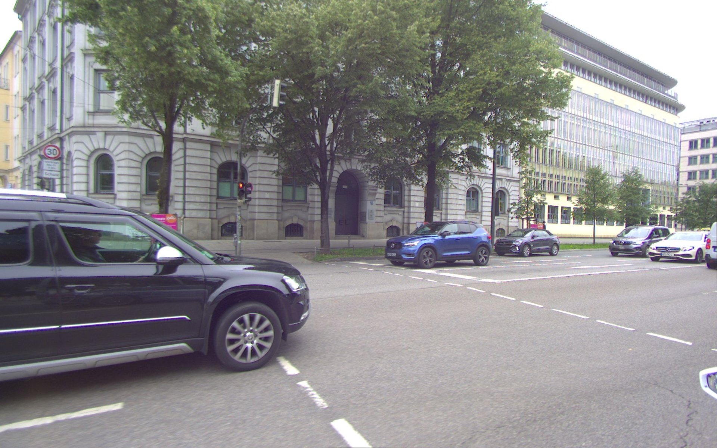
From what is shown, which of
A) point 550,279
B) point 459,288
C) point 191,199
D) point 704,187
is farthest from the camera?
point 704,187

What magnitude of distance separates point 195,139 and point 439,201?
2048cm

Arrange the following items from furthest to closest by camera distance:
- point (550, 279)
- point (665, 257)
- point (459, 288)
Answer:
point (665, 257) > point (550, 279) > point (459, 288)

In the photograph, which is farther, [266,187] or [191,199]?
[266,187]

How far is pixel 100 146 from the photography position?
20.8 m

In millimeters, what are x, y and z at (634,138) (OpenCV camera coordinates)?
(37927, -11764, 50993)

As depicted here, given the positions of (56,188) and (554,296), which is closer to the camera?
(554,296)

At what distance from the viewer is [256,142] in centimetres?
1933

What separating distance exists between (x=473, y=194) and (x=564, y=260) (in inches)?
855

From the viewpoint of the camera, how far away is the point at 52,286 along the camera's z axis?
2821 millimetres

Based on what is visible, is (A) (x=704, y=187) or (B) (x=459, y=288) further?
(A) (x=704, y=187)

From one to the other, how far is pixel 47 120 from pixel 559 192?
47.7 metres

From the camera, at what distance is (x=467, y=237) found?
529 inches

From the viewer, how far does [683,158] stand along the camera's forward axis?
3059 inches

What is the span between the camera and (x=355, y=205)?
29.1m

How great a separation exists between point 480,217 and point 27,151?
3853 centimetres

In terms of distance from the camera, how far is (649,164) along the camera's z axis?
53470mm

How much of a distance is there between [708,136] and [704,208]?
4804 cm

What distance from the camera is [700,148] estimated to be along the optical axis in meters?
75.4

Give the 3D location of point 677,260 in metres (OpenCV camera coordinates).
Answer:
(13.74, 1.41, 15.97)

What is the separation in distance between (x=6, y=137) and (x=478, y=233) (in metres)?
46.5

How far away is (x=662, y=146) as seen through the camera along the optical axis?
182ft

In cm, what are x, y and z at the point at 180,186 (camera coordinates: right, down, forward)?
(-1093, -234, 2223)
